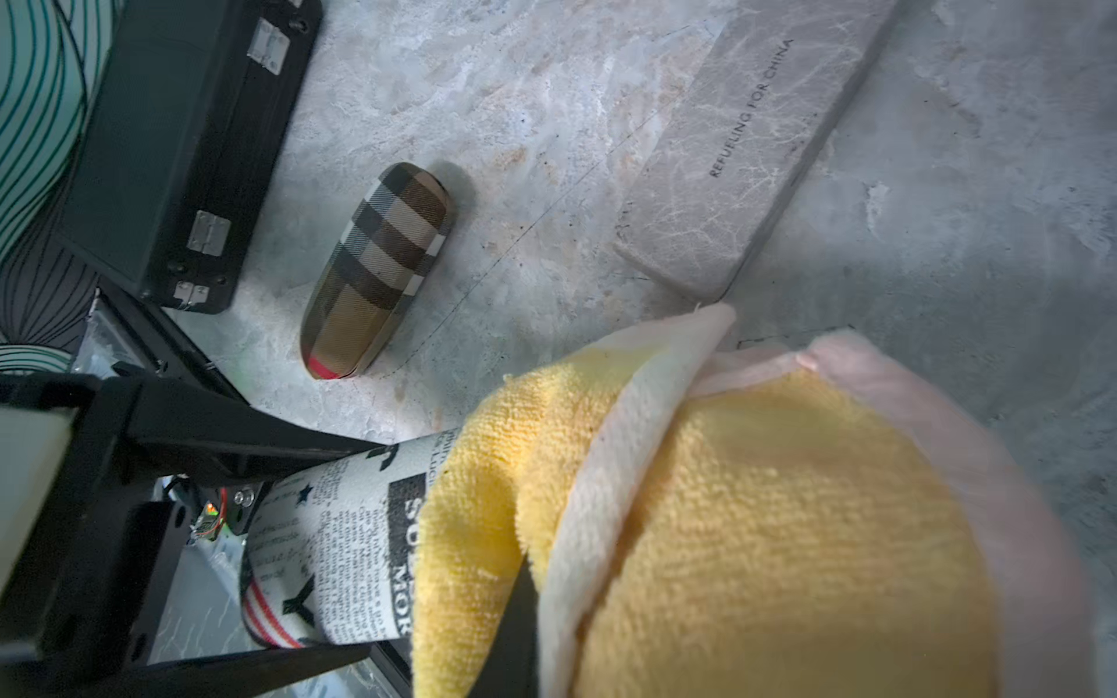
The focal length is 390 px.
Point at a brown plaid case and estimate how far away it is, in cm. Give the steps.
Pixel: (381, 260)
Edges: (313, 377), (431, 174)
Apparent size = √((431 - 313)² + (377 - 174)²) = 235 px
Actual size ≈ 16.6 cm
Depth = focal length × actual size / apparent size = 390 × 16.6 / 235 = 27.5 cm
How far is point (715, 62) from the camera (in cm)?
20.1
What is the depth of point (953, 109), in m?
0.189
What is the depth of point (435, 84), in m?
0.321
